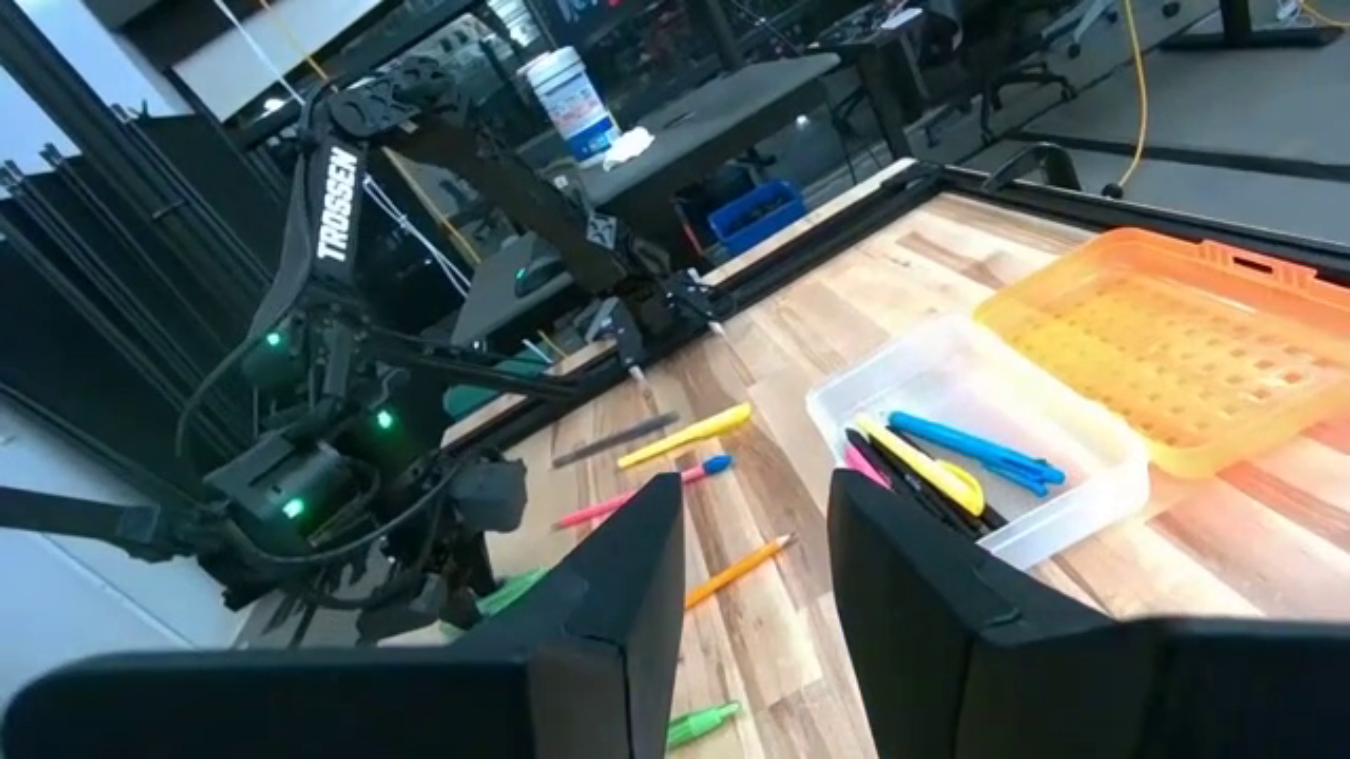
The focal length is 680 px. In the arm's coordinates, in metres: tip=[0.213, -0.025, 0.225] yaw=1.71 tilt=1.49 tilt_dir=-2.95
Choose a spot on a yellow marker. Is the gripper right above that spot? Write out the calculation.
Yellow marker: pixel (950, 477)
Spot straight below the gripper: below the picture
Error right in the picture ≈ 0.042 m
Error up in the picture ≈ 0.244 m
Picture right, in the arm's axes = (cos(yaw), sin(yaw)) = (cos(1.71), sin(1.71)) = (-0.139, 0.990)
Picture up, in the arm's axes = (-sin(yaw), cos(yaw)) = (-0.990, -0.139)
Move = error right × picture right + error up × picture up = 0.042 × (-0.139, 0.990) + 0.244 × (-0.990, -0.139) = (-0.247, 0.008) m
Goal = tip + move = (0.213, -0.025) + (-0.247, 0.008) = (-0.034, -0.017) m
Length of the move = √((-0.247)² + 0.008²) = 0.247 m
Lined up (within 0.02 m)? 0.247 ≥ 0.02, so no
